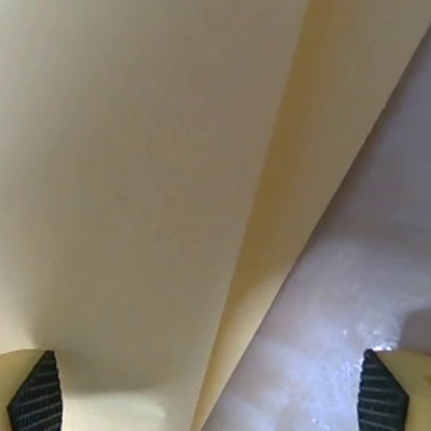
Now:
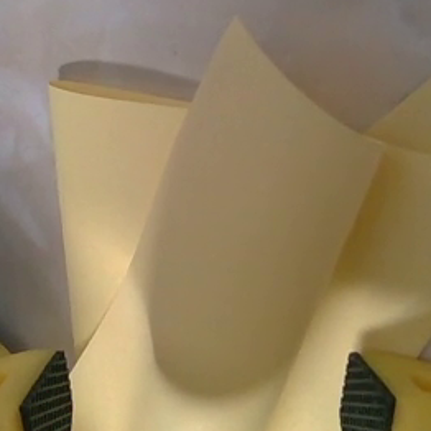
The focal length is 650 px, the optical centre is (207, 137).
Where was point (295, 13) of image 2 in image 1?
out of view
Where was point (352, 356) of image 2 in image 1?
on the gripper
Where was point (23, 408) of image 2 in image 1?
on the gripper
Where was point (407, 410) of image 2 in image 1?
on the gripper
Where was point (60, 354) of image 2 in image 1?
on the gripper
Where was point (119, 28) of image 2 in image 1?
out of view
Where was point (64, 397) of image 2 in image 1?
on the gripper
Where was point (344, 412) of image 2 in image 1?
on the gripper
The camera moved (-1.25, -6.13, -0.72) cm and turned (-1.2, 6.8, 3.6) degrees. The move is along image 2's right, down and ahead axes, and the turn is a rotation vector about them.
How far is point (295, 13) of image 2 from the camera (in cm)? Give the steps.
Match in image 1: out of view, so can't triangulate
Depth: about 8.6 cm
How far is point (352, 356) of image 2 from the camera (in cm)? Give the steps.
Match in image 1: it moves with the camera, so can't triangulate
Depth: about 9.1 cm
